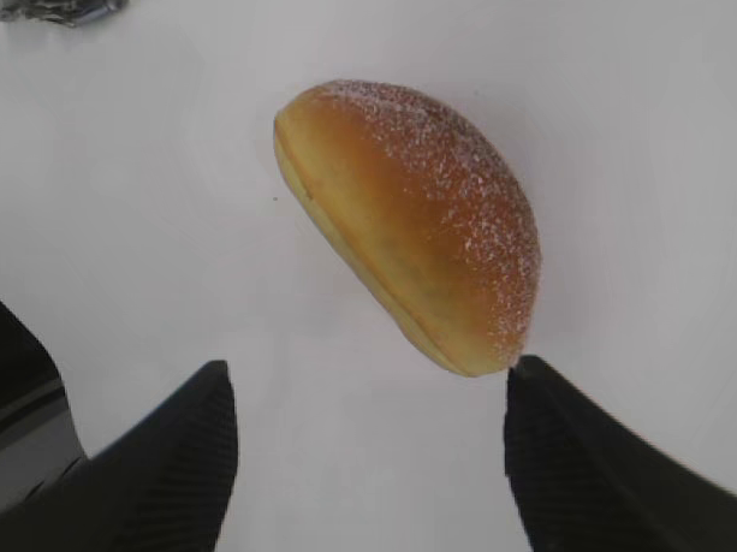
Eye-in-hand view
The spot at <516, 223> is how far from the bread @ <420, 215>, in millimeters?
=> 29 mm
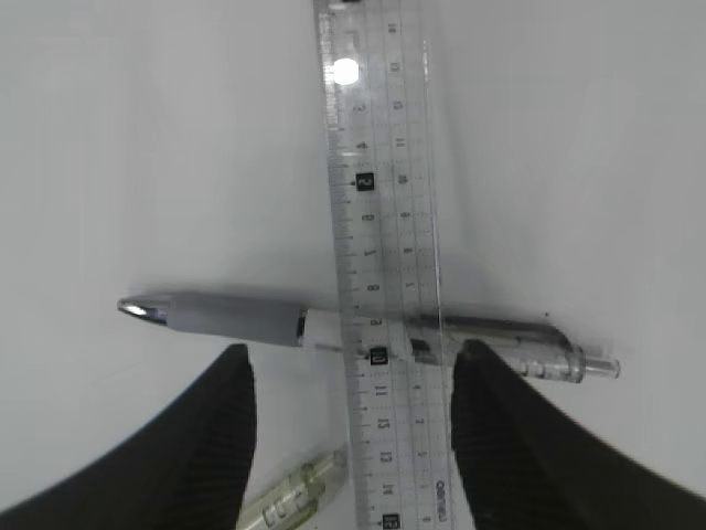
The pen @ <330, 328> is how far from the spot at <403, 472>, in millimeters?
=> 48 mm
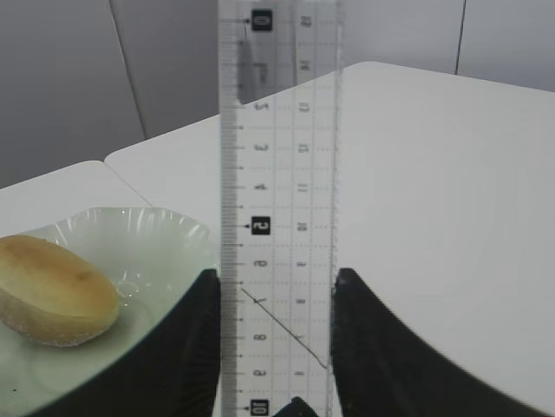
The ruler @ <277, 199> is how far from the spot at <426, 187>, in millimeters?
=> 410 mm
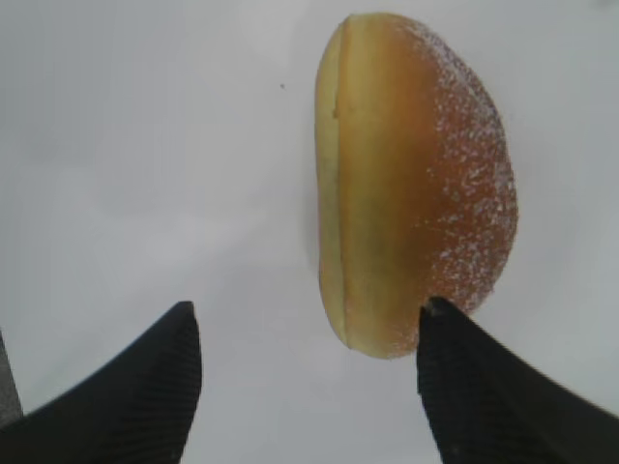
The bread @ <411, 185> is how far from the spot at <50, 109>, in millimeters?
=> 155 mm
